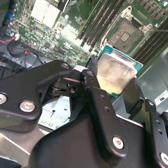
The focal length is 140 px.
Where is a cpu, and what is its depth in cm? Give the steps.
Location: (115, 75)
Opposite edges: (97, 62), (130, 81)
Size in pixels = sqrt((130 - 97)^2 + (81 - 62)^2) = 38 px
Actual size ≈ 4.1 cm
Depth = focal length * actual size / size in pixels = 140 * 4.1 / 38 = 15.1 cm
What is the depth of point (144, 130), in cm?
8.9
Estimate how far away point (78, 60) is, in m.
0.331
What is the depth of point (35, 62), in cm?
32.9
